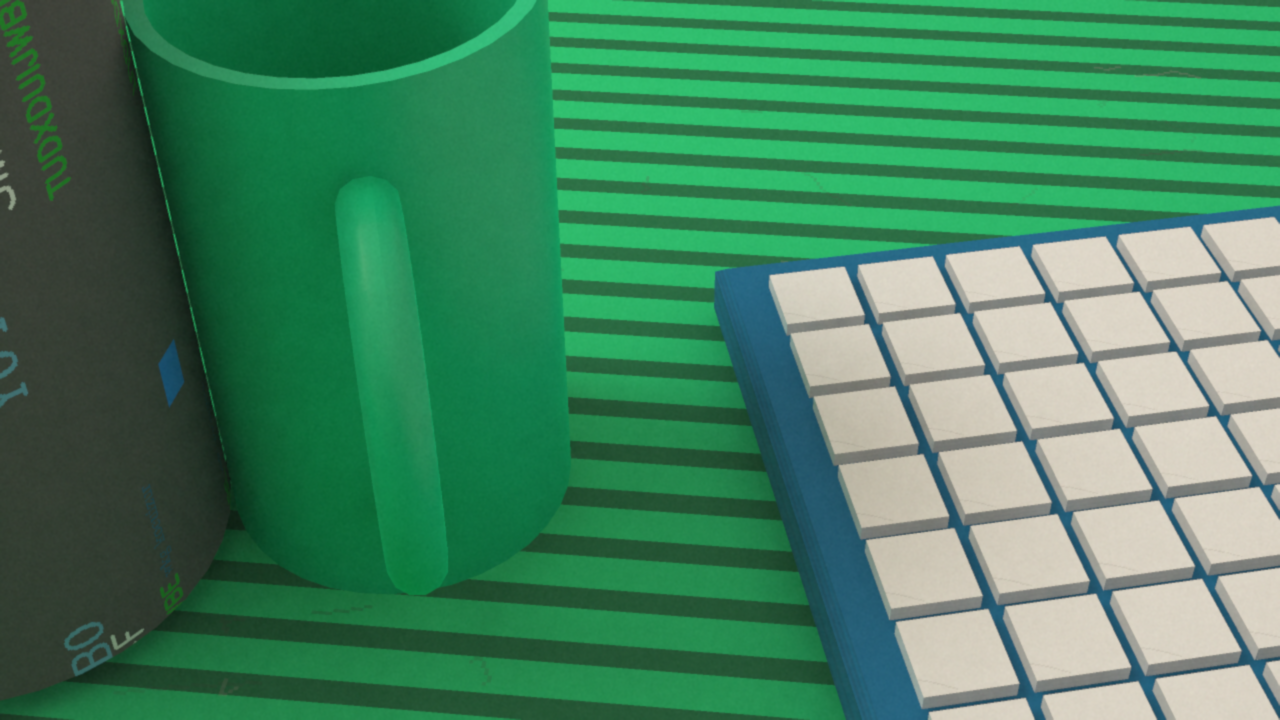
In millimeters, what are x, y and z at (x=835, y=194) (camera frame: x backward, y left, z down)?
(-417, -46, -39)

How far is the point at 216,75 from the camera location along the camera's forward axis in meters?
0.256

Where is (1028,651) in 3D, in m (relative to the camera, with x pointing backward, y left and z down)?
(-0.291, -0.064, 0.048)

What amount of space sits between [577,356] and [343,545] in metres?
0.078

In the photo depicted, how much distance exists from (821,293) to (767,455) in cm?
4.0

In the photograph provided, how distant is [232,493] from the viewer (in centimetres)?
34.4

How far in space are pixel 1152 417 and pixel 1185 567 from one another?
0.129 feet

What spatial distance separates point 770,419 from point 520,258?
0.071 metres

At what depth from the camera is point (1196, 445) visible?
0.327m

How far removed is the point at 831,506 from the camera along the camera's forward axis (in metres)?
0.320

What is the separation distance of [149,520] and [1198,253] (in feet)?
0.716

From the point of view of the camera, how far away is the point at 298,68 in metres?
0.319

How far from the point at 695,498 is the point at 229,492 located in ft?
0.291

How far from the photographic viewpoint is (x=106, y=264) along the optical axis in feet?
0.881

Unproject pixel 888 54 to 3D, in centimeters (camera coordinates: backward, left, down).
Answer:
(-46.4, -6.5, -8.0)

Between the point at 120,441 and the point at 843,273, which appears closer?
the point at 120,441

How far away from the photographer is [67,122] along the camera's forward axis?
251 millimetres

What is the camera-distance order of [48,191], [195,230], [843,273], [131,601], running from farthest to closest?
1. [843,273]
2. [131,601]
3. [195,230]
4. [48,191]

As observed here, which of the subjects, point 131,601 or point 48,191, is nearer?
point 48,191

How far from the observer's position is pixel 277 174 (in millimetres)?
263

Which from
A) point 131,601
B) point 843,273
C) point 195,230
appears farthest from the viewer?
point 843,273

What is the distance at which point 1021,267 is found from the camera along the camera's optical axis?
14.47 inches
